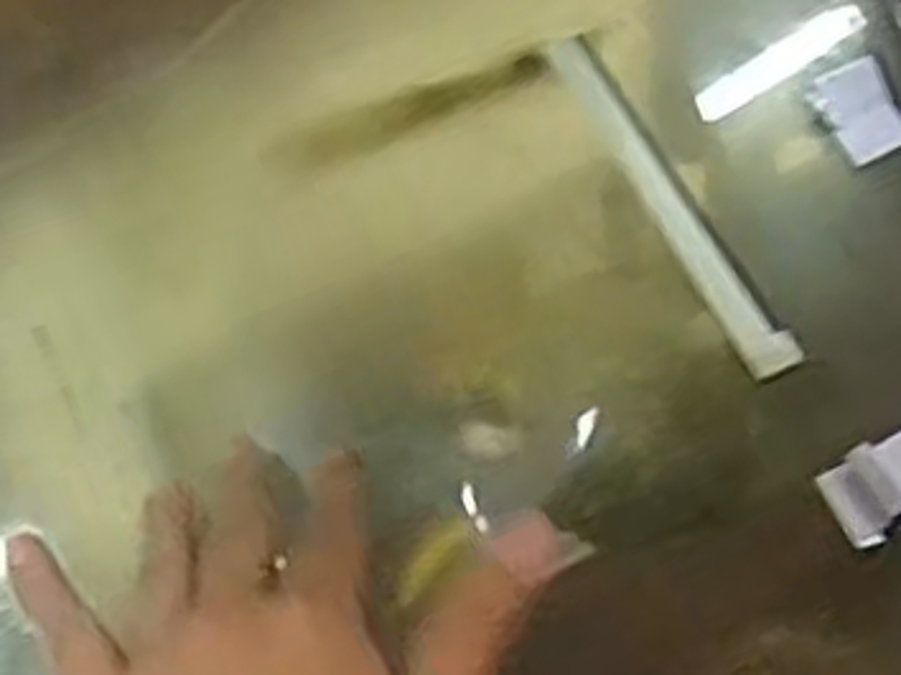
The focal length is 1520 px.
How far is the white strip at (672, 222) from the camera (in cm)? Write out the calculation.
Edge pixels: (561, 39), (784, 375)
Physical size ~ 15.2 cm
Apparent size = sqrt((784 - 561)**2 + (375 - 39)**2) = 403 px
Depth = focal length * physical size / apparent size = 1520 * 15.2 / 403 = 57.3 cm
